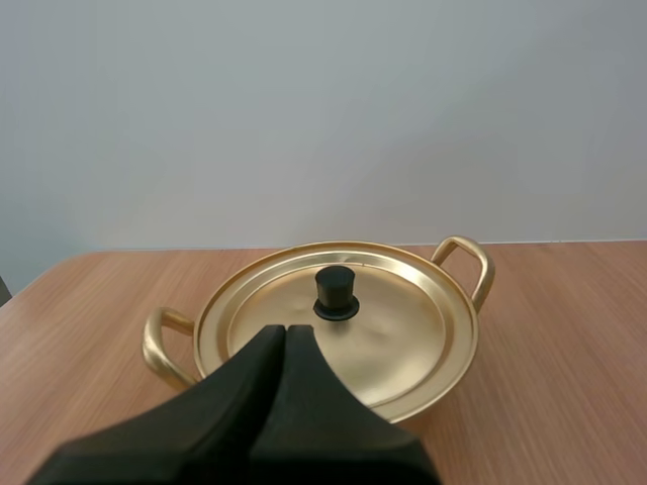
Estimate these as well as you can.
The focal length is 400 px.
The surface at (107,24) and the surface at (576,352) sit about 46.8 centimetres from each other.
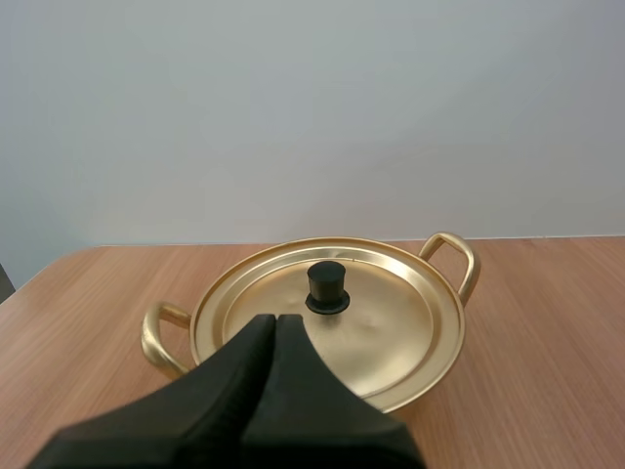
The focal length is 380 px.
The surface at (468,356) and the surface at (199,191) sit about 31.7 centimetres from each other.
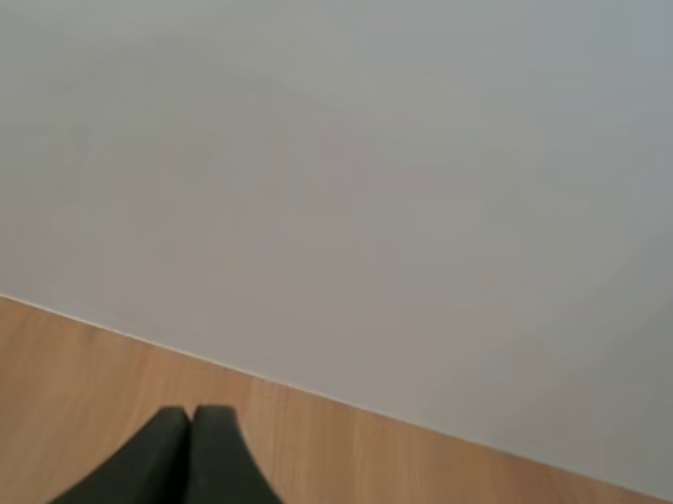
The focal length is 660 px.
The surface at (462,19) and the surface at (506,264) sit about 17.0 centimetres from each other.
